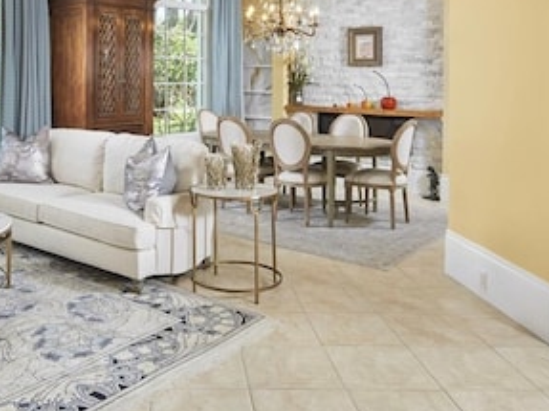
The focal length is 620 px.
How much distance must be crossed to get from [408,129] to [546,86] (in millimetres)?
2540

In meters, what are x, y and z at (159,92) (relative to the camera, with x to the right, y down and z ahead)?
(-1.42, -1.40, 7.44)

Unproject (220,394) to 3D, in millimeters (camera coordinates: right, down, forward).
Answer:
(-240, 789, 2735)

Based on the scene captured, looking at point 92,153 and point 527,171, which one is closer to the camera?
point 527,171

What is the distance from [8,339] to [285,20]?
4463mm

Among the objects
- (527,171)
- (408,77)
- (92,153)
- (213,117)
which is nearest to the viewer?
(527,171)

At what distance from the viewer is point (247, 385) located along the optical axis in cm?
284

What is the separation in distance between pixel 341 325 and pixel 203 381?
1.02m

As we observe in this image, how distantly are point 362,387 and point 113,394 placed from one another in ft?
3.53

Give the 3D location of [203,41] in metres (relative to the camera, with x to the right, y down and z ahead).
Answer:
(-0.93, -2.17, 7.93)

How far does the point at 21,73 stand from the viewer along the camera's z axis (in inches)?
212

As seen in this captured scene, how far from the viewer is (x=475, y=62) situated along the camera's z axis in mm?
4022

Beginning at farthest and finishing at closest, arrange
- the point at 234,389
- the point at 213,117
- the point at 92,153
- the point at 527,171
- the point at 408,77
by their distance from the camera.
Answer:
1. the point at 408,77
2. the point at 213,117
3. the point at 92,153
4. the point at 527,171
5. the point at 234,389

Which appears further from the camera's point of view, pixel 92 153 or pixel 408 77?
pixel 408 77

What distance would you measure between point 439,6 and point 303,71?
1.94m

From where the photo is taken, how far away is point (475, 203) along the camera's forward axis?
4.12 metres

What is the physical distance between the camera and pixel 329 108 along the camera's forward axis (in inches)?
317

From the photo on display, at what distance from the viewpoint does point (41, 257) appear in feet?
14.7

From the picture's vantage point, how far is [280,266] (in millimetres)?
4608

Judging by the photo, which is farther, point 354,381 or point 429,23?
point 429,23

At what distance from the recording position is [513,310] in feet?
12.3

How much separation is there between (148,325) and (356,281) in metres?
1.59

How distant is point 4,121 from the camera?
5.39 m
